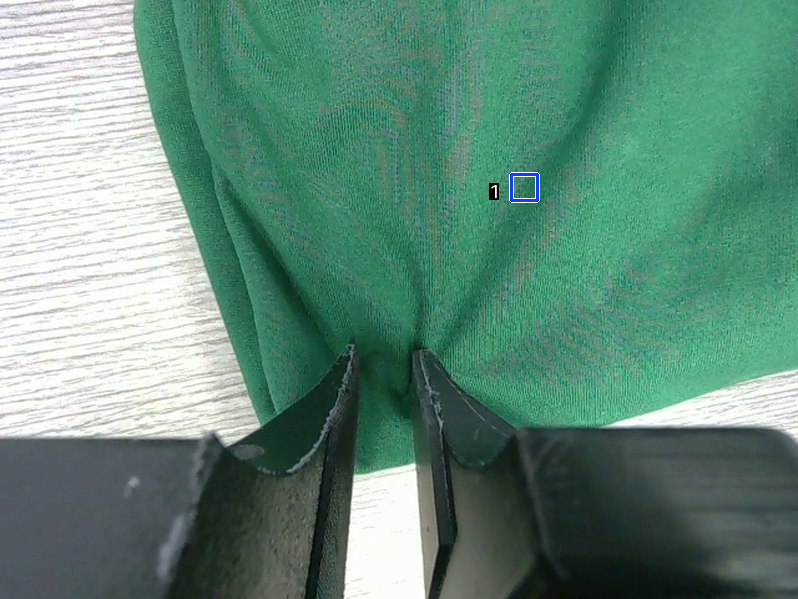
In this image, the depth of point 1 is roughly 143mm.
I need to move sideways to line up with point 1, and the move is 40mm right.
